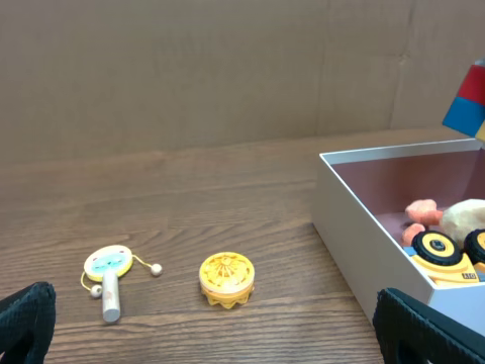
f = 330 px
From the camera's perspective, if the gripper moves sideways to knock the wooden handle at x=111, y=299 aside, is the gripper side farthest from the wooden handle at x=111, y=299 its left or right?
Right.
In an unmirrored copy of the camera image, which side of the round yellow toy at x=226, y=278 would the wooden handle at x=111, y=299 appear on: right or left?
Left.
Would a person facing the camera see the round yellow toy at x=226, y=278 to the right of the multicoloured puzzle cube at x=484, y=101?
Yes.
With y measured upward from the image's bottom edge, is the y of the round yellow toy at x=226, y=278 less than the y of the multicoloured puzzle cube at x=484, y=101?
Yes.
